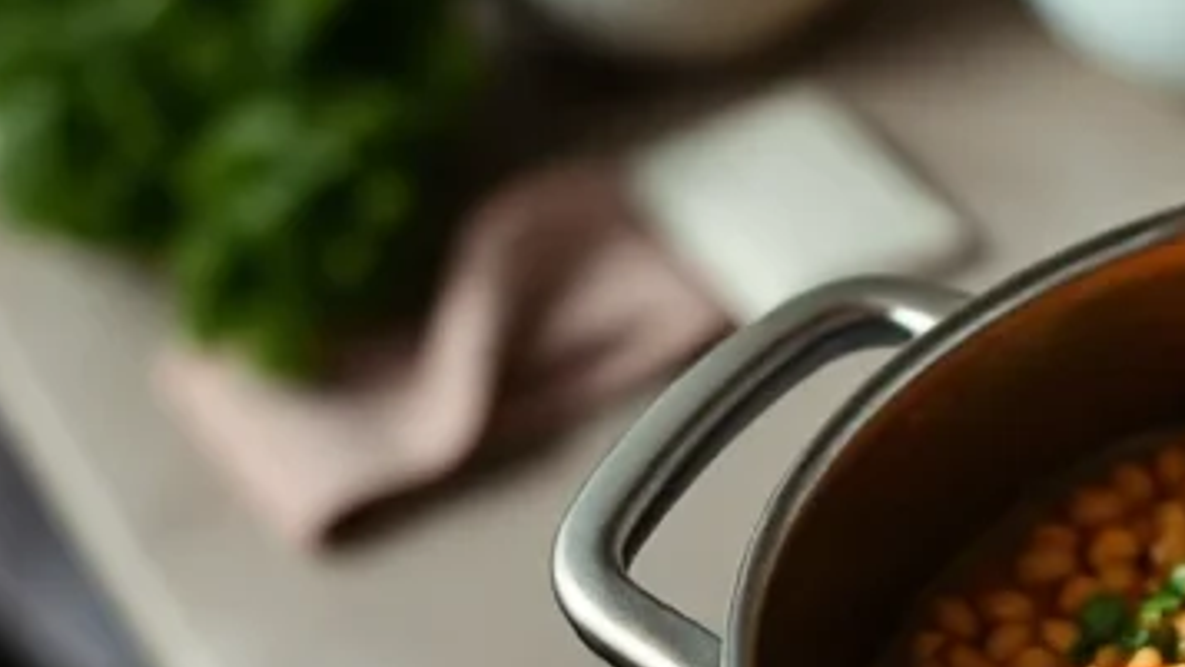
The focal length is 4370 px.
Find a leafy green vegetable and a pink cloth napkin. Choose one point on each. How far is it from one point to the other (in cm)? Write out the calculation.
Leafy green vegetable: pixel (224, 51), depth ≈ 158.7 cm
Pink cloth napkin: pixel (463, 363), depth ≈ 151.5 cm
Difference in the image plane ≈ 15.0 cm
Depth difference = 158.7 − 151.5 = 7.2 cm
Straight-line distance = √(difference in the image plane² + depth difference²) = √(15.0² + 7.2²) = 16.6 cm
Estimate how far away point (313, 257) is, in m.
1.538
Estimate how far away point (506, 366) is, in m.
1.532
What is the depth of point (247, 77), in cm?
159.0
